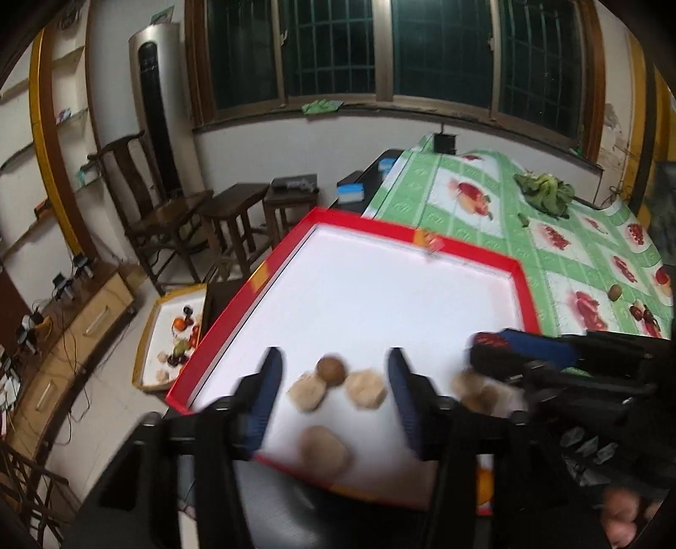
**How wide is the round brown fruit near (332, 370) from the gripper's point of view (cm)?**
2 centimetres

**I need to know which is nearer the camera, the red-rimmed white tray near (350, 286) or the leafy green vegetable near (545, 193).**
the red-rimmed white tray

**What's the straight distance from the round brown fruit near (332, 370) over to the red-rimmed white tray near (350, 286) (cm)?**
10 centimetres

